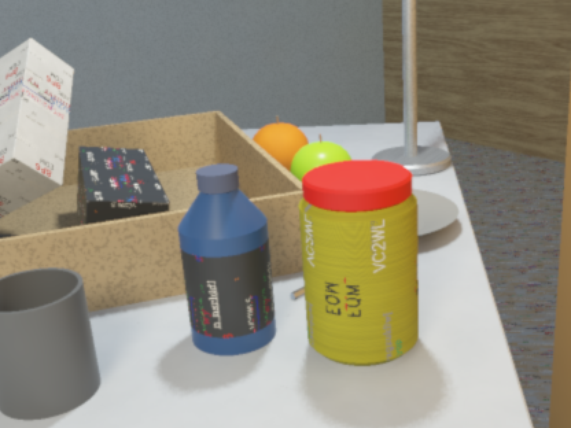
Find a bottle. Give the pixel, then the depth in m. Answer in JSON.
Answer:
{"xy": [227, 266], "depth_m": 0.518}

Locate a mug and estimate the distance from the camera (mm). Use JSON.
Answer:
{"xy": [37, 342], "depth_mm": 466}

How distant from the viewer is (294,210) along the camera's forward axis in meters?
0.653

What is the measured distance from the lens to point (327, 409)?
1.542 ft

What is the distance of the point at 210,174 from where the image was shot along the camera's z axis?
51.7cm

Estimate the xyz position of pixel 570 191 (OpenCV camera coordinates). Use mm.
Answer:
(450, -36, 1167)

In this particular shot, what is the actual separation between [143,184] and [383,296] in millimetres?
305

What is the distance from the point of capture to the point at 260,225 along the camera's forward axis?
1.728 ft

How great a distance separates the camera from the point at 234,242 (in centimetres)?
51.3

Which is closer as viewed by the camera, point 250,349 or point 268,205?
point 250,349

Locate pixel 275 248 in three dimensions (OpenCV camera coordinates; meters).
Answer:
(-0.009, 0.031, 0.659)

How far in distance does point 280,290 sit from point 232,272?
12.8cm

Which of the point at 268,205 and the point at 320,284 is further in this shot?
the point at 268,205

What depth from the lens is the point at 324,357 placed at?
530 mm

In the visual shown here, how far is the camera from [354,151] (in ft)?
3.449

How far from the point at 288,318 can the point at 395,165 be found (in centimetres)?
15.7

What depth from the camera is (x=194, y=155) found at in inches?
40.07

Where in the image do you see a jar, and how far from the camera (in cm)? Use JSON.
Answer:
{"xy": [360, 261], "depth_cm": 48.2}

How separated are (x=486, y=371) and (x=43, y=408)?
295 mm

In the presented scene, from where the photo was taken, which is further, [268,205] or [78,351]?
[268,205]
